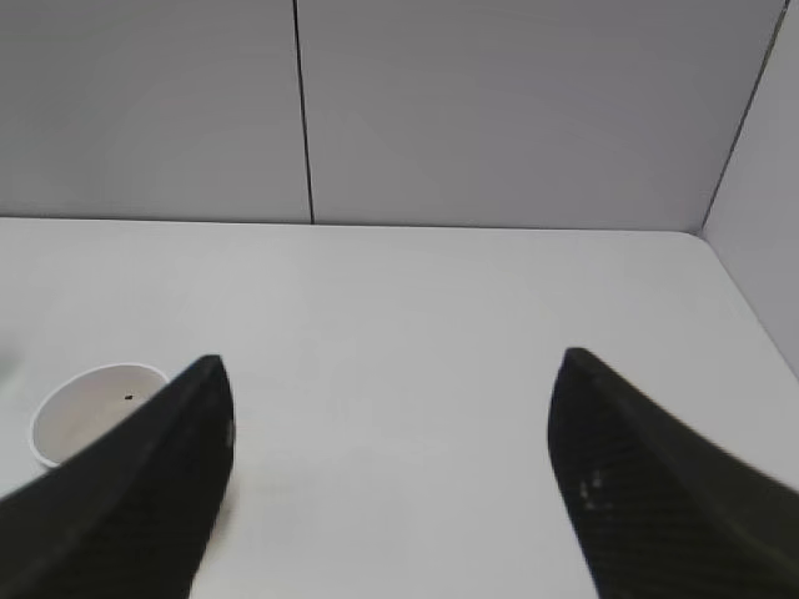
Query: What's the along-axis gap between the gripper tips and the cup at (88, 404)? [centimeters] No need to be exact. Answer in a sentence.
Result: The fingertips would draw even with the cup at (88, 404) after a forward move of 19 centimeters.
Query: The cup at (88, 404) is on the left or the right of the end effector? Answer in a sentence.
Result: For alignment with the cup at (88, 404), the direction of travel is left.
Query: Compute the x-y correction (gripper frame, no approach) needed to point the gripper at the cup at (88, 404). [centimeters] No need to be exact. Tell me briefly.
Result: Move 17 centimeters to the left and 13 centimeters down.
